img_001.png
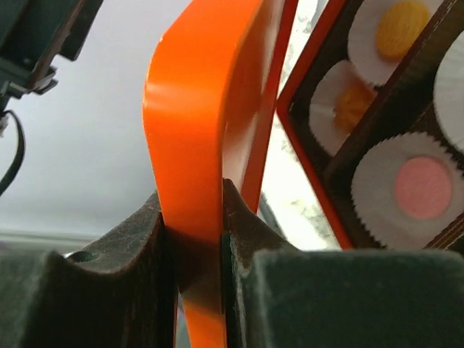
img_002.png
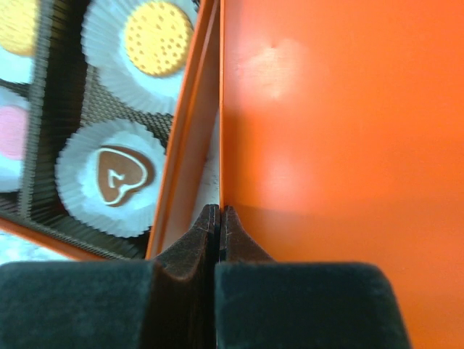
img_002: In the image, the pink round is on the left.
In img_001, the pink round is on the right.
